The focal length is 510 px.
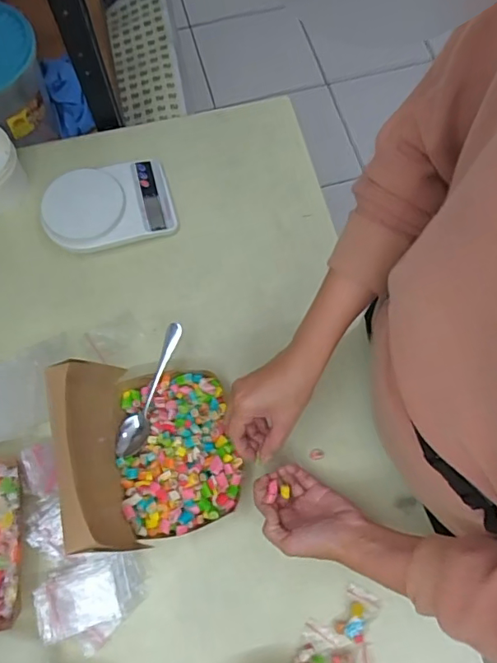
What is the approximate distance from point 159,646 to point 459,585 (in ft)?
1.097

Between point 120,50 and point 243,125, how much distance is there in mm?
652

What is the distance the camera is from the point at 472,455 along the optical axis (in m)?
0.359

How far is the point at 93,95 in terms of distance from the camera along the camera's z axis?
2.410 ft

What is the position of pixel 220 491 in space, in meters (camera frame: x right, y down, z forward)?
(-0.031, 0.178, 0.570)

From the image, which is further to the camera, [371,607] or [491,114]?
[371,607]

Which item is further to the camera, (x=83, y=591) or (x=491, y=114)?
(x=83, y=591)

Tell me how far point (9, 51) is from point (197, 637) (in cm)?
80.9

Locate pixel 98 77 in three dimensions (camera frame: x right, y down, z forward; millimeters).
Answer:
(-210, -355, 710)

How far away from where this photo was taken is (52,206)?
693 mm

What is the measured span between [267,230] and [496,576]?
0.502 m

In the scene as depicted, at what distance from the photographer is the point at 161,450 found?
58.2 centimetres

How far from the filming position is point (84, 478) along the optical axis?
0.565 m

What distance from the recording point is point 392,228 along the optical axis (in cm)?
44.1

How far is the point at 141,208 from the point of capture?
714 millimetres

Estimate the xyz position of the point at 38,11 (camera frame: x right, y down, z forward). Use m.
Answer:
(-0.388, -0.591, 0.937)

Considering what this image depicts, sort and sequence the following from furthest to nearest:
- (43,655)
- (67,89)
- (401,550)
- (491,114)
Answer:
1. (67,89)
2. (43,655)
3. (401,550)
4. (491,114)

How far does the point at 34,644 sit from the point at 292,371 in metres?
0.406

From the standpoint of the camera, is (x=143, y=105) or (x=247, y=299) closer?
(x=247, y=299)

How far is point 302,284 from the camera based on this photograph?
2.309ft

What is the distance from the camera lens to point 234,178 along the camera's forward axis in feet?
2.456

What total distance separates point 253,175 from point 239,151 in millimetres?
42

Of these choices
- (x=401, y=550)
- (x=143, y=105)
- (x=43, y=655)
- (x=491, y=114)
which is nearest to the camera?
(x=491, y=114)
